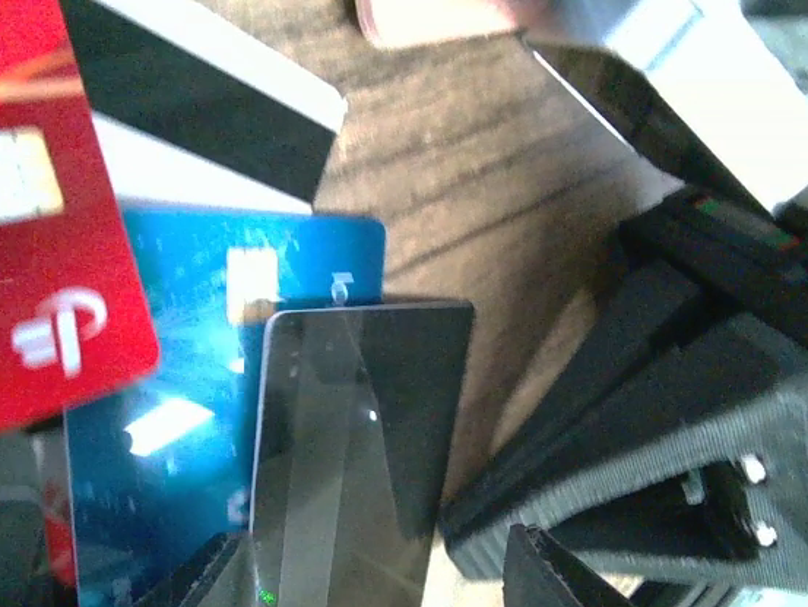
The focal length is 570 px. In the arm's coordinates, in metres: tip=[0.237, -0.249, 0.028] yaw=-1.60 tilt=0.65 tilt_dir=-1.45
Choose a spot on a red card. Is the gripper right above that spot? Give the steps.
Red card: pixel (27, 313)
Spot straight below the gripper: (324, 513)
Offset right in the image: about -0.040 m
Offset up in the image: about 0.048 m
Image right, in the arm's axes = (cos(yaw), sin(yaw)) = (cos(-1.60), sin(-1.60)) = (-0.029, -1.000)
Image up, in the arm's axes = (-sin(yaw), cos(yaw)) = (1.000, -0.029)
Move = offset right * image right + offset up * image up = -0.040 * (-0.029, -1.000) + 0.048 * (1.000, -0.029) = (0.049, 0.039) m
Goal = tip + move = (0.237, -0.249) + (0.049, 0.039) = (0.286, -0.210) m
Length of the move = sqrt(0.049^2 + 0.039^2) = 0.063 m
Lined up (within 0.02 m)? 0.063 >= 0.02, so no
